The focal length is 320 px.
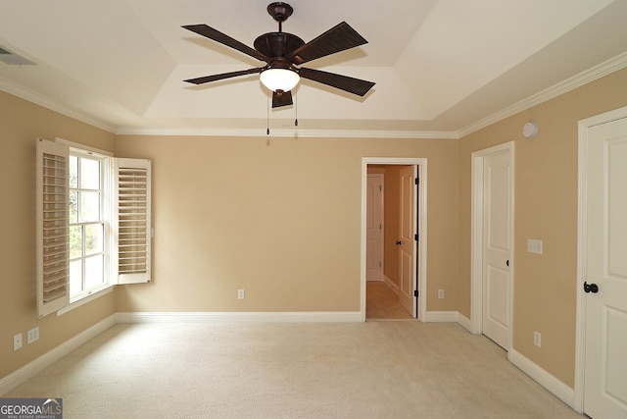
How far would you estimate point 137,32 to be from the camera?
252cm

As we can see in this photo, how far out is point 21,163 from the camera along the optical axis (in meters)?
2.75

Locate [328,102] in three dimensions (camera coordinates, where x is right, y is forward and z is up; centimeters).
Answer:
(17, 355, 120)

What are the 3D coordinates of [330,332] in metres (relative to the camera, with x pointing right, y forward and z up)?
(0.21, 3.90, -1.51)

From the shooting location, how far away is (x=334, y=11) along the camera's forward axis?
234 centimetres

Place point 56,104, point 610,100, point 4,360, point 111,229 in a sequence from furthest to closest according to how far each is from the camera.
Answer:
point 111,229 > point 56,104 > point 4,360 > point 610,100

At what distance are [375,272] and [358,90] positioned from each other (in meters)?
5.15

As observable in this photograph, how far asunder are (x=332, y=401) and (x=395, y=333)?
5.25 ft

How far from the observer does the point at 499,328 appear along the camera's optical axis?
3.52 meters

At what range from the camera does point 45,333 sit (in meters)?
3.02

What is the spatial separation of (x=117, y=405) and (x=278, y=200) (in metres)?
2.65

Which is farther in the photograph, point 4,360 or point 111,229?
point 111,229

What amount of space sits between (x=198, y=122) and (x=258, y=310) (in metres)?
2.52

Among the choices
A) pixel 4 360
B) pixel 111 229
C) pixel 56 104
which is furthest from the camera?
pixel 111 229

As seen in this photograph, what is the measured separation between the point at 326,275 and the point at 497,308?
2029 mm

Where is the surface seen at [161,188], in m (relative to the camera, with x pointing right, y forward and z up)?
(-2.01, 4.18, 0.27)

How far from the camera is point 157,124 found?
3.90 metres

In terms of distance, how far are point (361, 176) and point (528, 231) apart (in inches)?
78.7

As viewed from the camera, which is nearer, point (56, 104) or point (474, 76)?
point (474, 76)

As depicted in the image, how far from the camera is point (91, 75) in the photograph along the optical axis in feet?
8.54

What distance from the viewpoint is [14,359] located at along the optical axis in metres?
2.68

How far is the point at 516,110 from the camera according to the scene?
3.10 metres

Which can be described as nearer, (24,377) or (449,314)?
(24,377)
